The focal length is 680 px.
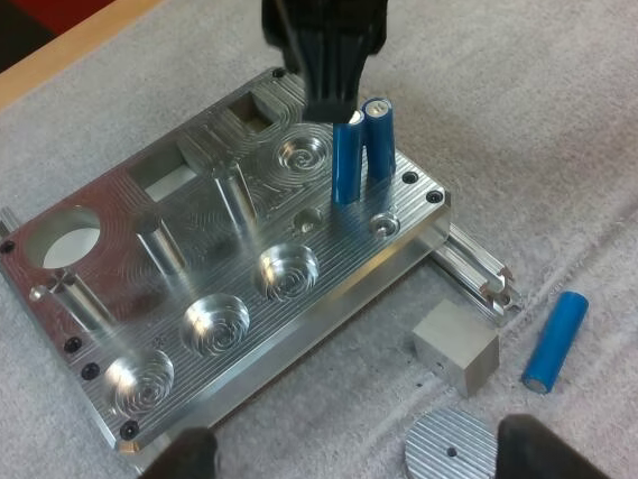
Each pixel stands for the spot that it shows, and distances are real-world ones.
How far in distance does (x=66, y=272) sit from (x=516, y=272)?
0.278 metres

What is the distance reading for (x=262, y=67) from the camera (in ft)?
1.972

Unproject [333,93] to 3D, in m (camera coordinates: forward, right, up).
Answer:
(0.307, 0.007, 0.065)

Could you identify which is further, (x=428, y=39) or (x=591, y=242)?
(x=428, y=39)

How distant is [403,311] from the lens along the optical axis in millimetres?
445

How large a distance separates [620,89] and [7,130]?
50.5 centimetres

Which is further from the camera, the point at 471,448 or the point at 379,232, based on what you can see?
the point at 379,232

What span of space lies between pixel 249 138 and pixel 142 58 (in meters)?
0.214

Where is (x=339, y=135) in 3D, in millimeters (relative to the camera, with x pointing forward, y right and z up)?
(388, 11, 59)

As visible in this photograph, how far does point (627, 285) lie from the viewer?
1.421ft

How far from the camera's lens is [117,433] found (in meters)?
0.363

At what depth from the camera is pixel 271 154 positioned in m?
0.463

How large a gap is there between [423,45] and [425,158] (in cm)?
12.6

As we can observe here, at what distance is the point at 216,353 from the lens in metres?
0.384

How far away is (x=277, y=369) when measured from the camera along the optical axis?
40.7cm

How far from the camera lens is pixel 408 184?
1.415 feet

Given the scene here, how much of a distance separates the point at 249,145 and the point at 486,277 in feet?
0.595

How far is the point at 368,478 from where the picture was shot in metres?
0.387

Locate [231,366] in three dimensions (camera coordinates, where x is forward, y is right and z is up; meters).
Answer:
(0.379, -0.049, -0.071)

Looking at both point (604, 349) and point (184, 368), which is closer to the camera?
point (184, 368)

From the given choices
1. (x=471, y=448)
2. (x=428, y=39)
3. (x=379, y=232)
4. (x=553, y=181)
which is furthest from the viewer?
(x=428, y=39)

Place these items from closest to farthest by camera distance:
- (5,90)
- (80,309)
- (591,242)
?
(80,309)
(591,242)
(5,90)

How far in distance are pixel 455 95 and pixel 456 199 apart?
0.103 metres
